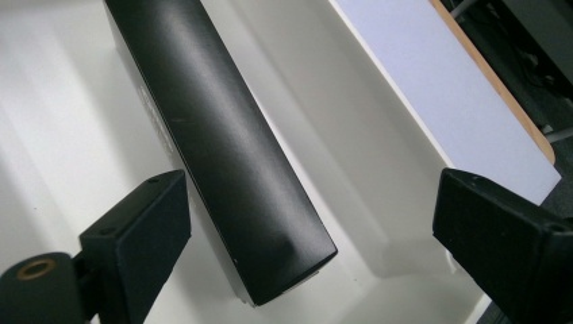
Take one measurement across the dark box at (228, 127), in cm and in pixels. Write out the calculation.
Real span ≈ 4.7 cm
Edge pixels: (180, 154), (260, 110)
Apparent span = √((260 - 180)² + (154 - 110)²) = 91 px
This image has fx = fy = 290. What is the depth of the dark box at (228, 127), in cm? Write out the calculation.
Depth = focal length · real span / apparent span = 290 · 4.7 / 91 = 15.0 cm
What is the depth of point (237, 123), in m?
0.151
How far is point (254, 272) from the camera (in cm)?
13.1
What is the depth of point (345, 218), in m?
0.220
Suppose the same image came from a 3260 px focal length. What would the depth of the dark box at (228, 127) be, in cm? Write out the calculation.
Depth = focal length · real span / apparent span = 3260 · 4.7 / 91 = 168.4 cm
